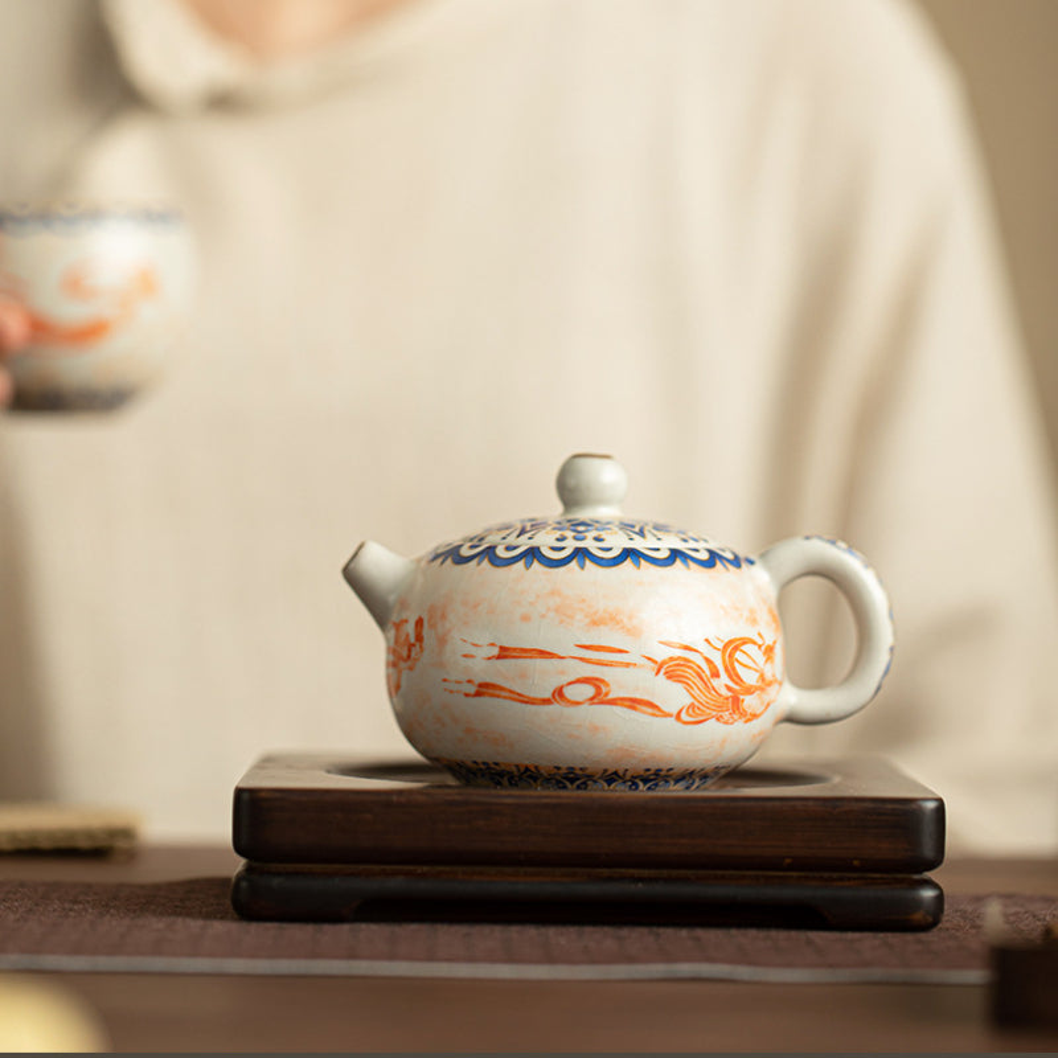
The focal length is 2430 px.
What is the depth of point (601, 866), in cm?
60.1
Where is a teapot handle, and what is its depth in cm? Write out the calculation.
Pixel: (862, 616)
Endpoints: (823, 537), (848, 716)
Span in the image = sqrt((848 - 823)^2 + (716 - 537)^2) = 181 px
Physical span: about 4.8 cm
Depth = focal length * physical span / span in the image = 2430 * 4.8 / 181 = 64.4 cm
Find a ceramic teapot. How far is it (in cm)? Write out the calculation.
Pixel: (606, 646)
Endpoints: (388, 646), (892, 646)
Span in the image = 892 - 388 = 504 px
Physical span: about 12.7 cm
Depth = focal length * physical span / span in the image = 2430 * 12.7 / 504 = 61.2 cm
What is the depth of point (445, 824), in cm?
60.3
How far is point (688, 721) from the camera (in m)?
0.61
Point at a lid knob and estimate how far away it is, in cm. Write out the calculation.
Pixel: (591, 486)
Endpoints: (557, 486), (627, 486)
Span in the image = 627 - 557 = 70 px
Physical span: about 1.9 cm
Depth = focal length * physical span / span in the image = 2430 * 1.9 / 70 = 66.0 cm
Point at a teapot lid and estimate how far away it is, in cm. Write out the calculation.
Pixel: (586, 529)
Endpoints: (427, 556), (750, 558)
Span in the image = sqrt((750 - 427)^2 + (558 - 556)^2) = 323 px
Physical span: about 8.3 cm
Depth = focal length * physical span / span in the image = 2430 * 8.3 / 323 = 62.4 cm
